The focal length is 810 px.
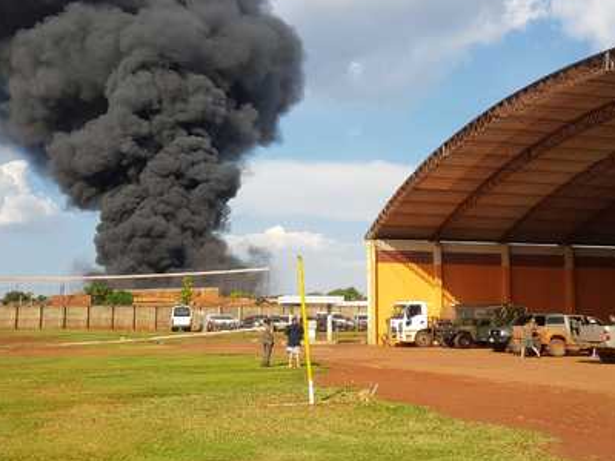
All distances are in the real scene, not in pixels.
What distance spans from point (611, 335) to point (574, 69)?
844 cm

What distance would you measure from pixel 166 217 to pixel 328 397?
59.6m

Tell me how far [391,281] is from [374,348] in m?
3.82

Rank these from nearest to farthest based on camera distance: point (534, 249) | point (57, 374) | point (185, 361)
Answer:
point (57, 374)
point (185, 361)
point (534, 249)

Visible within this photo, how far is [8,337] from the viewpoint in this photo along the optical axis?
4722cm

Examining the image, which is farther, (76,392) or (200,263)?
(200,263)

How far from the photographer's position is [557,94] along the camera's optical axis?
2683 centimetres

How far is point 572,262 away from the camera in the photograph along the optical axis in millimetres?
41511

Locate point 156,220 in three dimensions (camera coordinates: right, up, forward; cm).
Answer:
(-1307, 86, 7055)

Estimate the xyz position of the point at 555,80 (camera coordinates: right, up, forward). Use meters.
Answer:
(8.11, 4.90, 26.05)

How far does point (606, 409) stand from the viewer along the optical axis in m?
12.6

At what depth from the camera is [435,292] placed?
128 ft

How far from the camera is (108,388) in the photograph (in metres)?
16.5

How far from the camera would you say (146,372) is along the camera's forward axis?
20786 millimetres

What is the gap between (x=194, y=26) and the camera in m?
72.3

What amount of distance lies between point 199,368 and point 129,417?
1072 cm

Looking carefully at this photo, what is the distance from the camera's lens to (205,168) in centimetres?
7220

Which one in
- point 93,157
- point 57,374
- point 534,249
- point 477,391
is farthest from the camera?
point 93,157

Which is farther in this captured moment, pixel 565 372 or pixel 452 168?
pixel 452 168

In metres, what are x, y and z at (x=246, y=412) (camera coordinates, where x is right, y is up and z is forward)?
(-0.91, -2.73, 12.12)

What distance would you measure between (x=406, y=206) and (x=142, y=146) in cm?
4219

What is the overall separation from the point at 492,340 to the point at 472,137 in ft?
26.0

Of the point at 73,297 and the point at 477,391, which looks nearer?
the point at 477,391
